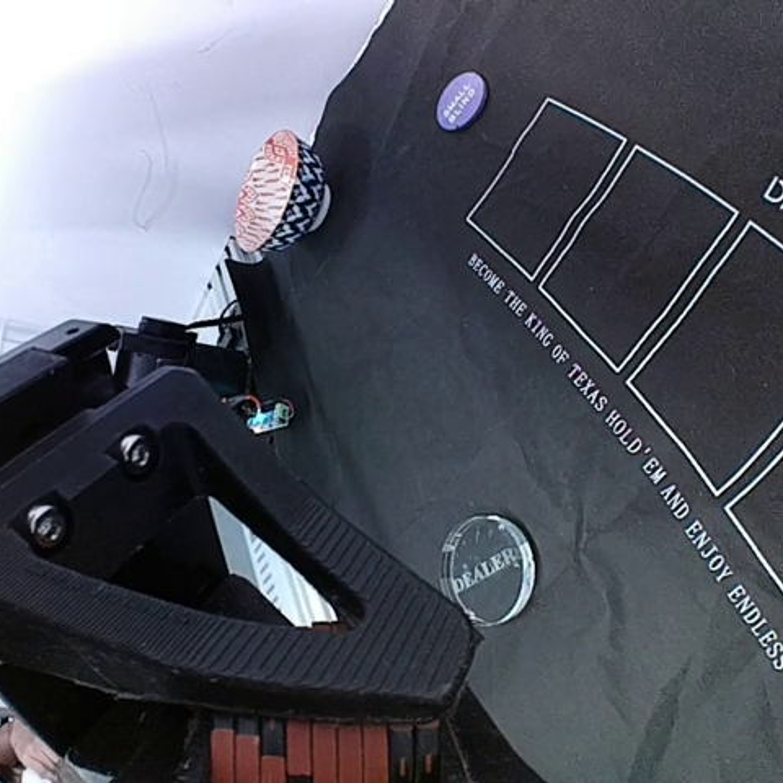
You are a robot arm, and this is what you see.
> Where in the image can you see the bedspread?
I can't find the bedspread in this picture.
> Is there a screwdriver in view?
No.
> To aim at the purple disc located at 460,98, where should the TCP go, across and up or down? Reply in plain English.
In the plane perpendicular to the gripper's axis, the tool must move to align with the purple disc located at 460,98 by 0.10 meters right and 0.12 meters up.
